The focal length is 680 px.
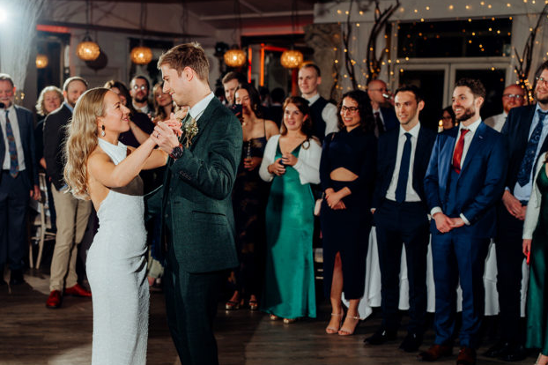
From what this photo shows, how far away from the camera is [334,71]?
10657 millimetres

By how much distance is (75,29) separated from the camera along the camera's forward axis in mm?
11425

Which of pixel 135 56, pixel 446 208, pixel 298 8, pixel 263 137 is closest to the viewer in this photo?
pixel 446 208

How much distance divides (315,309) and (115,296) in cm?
246

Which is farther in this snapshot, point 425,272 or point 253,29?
point 253,29

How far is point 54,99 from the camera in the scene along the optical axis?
573 centimetres

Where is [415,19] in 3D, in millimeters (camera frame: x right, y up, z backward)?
(2010, 2326, -10231)

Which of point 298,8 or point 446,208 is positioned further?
point 298,8

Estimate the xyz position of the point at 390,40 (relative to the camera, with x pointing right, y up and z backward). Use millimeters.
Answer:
(1713, 2091, -10518)

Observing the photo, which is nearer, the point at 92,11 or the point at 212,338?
the point at 212,338

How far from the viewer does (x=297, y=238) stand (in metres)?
4.77

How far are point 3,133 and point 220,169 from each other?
11.4ft

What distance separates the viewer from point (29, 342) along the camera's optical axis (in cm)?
407

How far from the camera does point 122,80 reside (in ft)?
41.0

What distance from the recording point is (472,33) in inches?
402

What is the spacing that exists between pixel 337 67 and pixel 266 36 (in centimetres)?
374

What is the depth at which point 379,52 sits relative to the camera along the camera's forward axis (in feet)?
34.5

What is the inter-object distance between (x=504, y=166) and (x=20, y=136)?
3.65 metres

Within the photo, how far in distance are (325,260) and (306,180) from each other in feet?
1.85

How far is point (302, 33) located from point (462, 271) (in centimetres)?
1010

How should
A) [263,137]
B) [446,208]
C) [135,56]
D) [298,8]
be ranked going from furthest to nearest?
[298,8] → [135,56] → [263,137] → [446,208]

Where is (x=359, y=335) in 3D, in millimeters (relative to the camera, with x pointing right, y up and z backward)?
(570, -1022, -4601)

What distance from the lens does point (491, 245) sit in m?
4.51
